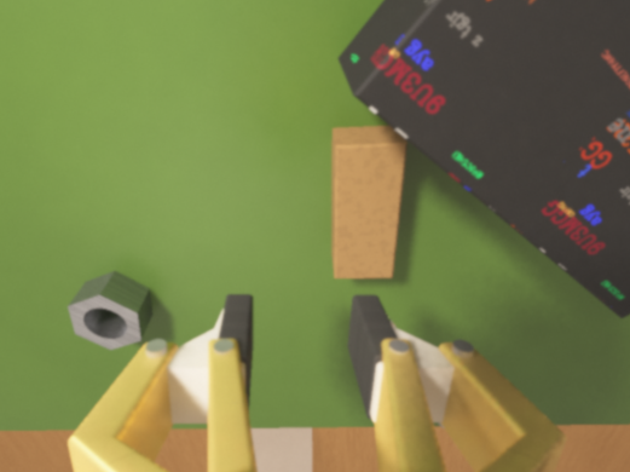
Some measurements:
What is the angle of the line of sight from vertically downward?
35 deg.
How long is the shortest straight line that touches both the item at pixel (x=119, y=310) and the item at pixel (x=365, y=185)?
9.2 cm.
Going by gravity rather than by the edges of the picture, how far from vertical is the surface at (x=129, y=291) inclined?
0 deg.
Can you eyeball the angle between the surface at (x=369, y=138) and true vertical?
1 deg.
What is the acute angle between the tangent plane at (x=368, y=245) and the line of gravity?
90 deg.
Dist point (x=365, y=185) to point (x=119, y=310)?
12.5 cm.
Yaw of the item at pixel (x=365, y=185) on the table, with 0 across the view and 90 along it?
89 deg.
